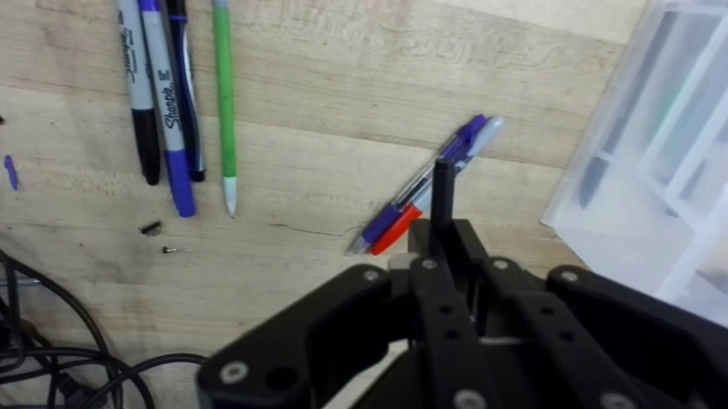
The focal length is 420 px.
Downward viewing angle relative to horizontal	62 degrees
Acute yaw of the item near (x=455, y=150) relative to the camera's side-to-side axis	53 degrees
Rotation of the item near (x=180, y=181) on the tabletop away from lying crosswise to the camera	87 degrees
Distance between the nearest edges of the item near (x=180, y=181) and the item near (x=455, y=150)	17.1cm
